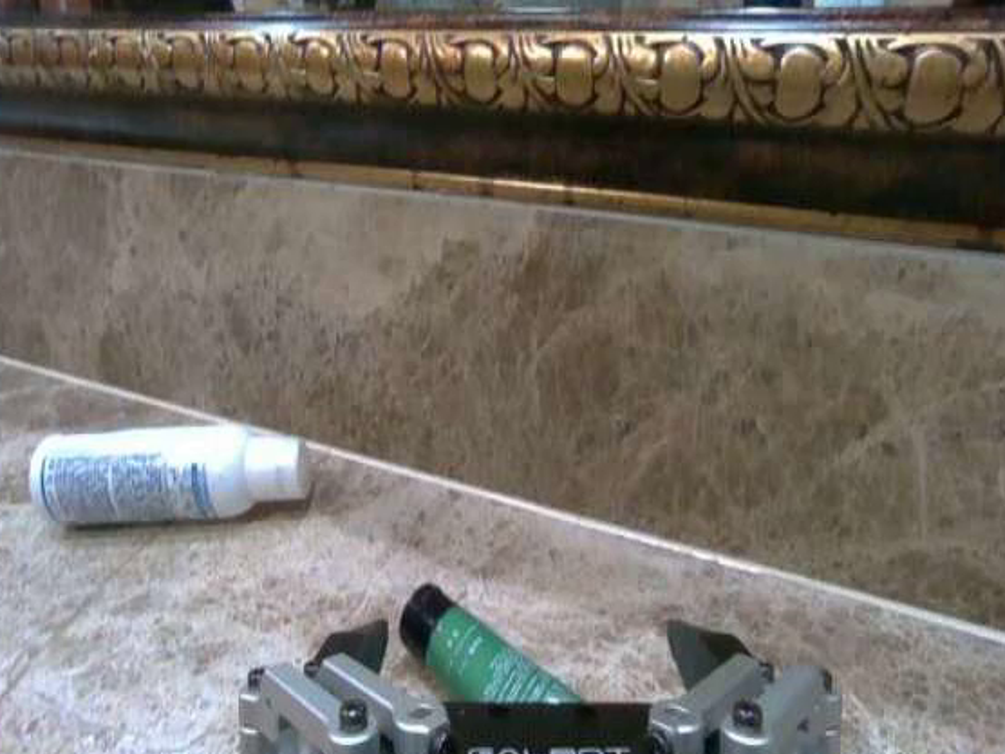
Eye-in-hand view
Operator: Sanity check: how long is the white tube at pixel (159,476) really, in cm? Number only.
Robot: 14.1
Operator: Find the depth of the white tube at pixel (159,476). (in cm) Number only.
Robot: 30.2
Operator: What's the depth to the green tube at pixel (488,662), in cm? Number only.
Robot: 22.6
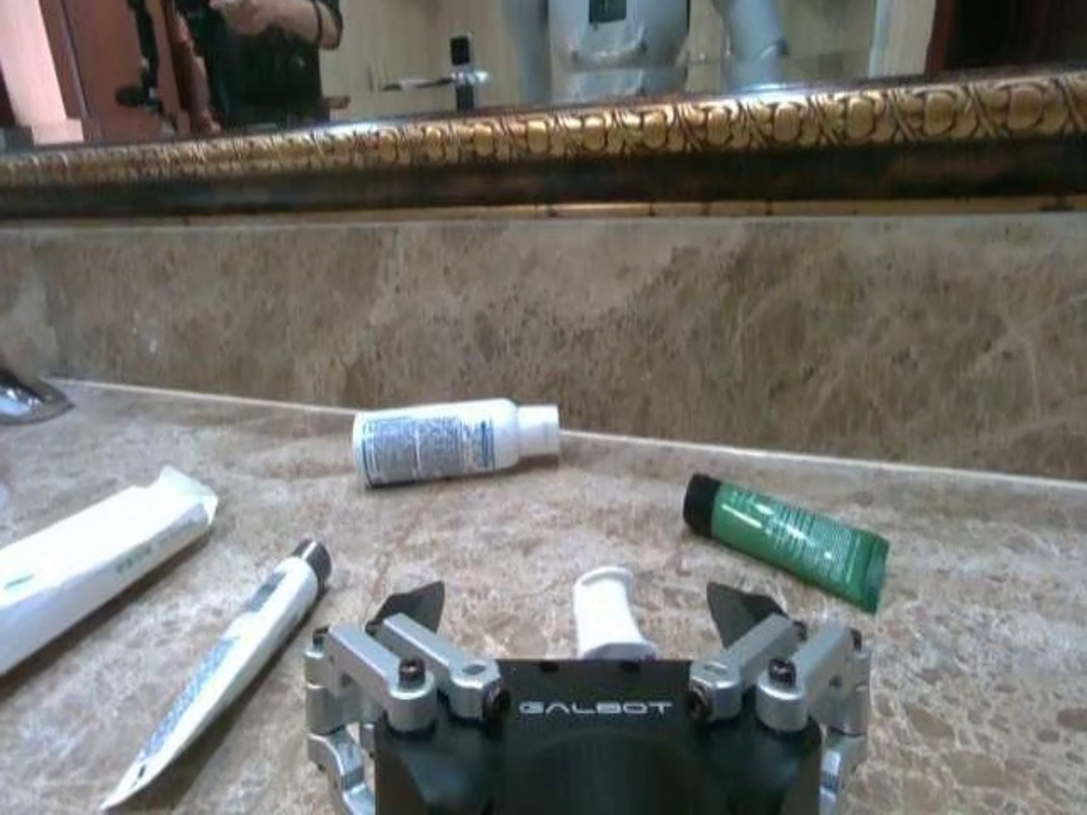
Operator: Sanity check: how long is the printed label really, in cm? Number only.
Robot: 8.5
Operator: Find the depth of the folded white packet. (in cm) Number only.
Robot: 28.5
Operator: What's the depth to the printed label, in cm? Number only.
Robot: 36.8
